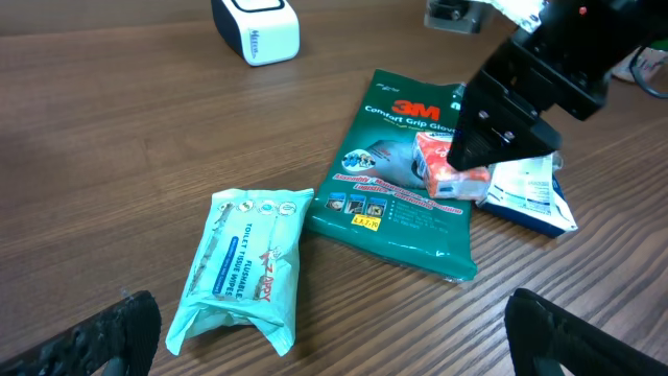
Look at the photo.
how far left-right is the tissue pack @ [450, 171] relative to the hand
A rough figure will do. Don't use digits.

Right ten centimetres

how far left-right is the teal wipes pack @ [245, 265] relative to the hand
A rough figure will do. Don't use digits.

Left six centimetres

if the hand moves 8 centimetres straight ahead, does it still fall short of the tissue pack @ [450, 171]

Yes

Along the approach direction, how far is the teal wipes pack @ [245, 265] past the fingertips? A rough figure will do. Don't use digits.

Ten centimetres

